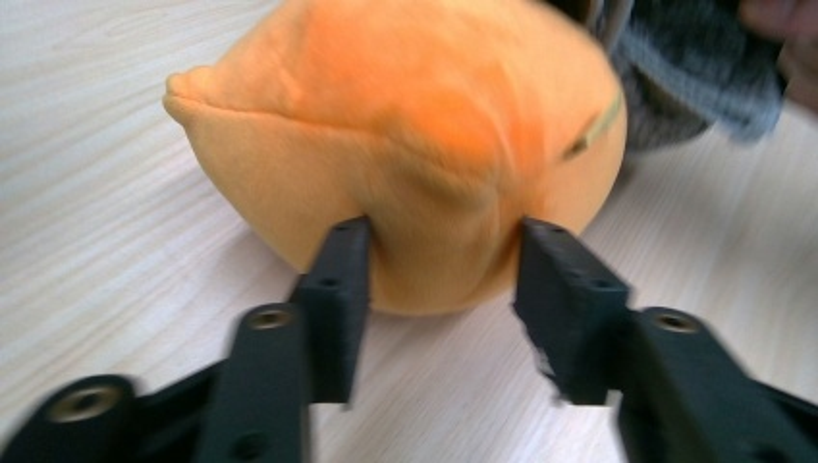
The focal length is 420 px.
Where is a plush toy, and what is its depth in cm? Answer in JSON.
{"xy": [421, 114], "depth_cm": 11.0}
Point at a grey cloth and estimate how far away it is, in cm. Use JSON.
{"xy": [693, 64], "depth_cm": 15.8}
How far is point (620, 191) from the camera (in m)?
0.227
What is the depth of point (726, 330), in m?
0.183
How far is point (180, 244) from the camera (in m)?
0.164
